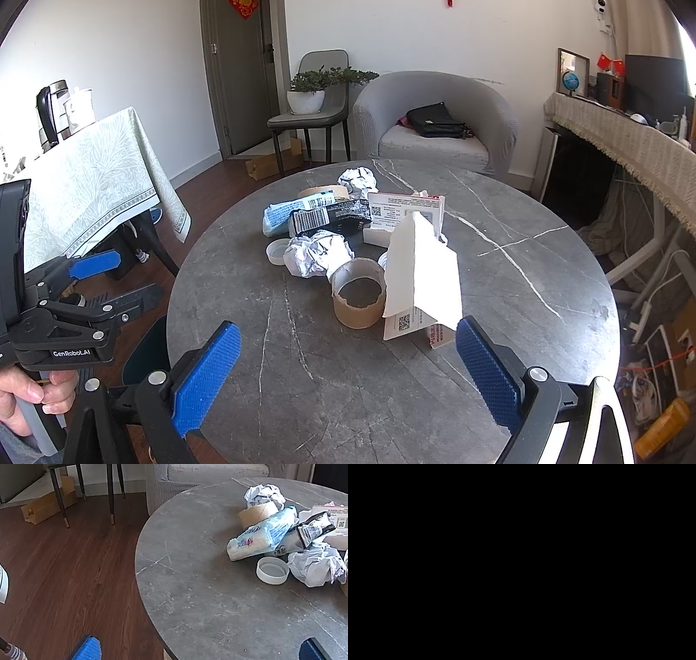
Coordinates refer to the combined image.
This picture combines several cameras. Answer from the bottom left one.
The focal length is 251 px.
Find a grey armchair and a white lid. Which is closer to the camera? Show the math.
Grey armchair: at (217, 467), depth ≈ 106.2 cm
White lid: at (272, 570), depth ≈ 23.4 cm
Depths: 23.4 < 106.2
Closer: white lid
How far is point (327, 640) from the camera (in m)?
0.171
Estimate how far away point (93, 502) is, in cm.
162.0
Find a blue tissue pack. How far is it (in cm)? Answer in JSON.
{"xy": [261, 538], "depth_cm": 21.1}
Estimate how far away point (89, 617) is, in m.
0.835
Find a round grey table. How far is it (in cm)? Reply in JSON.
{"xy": [221, 624], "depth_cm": 18.6}
